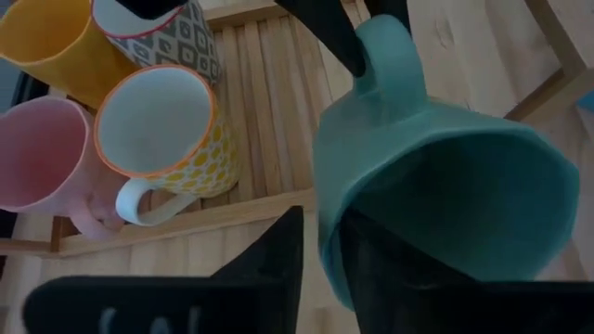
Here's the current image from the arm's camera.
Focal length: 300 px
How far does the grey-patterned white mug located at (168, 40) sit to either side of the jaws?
Probably 116 millimetres left.
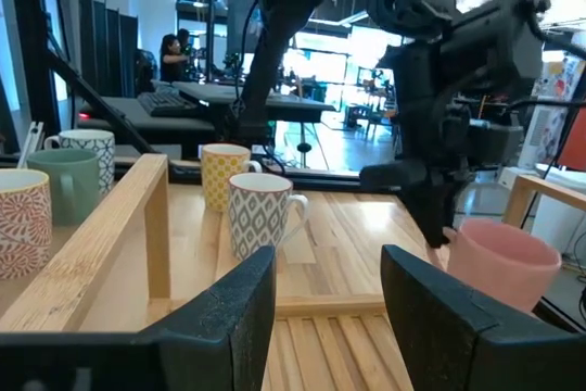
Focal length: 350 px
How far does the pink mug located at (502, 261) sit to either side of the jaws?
Probably 163 millimetres right.
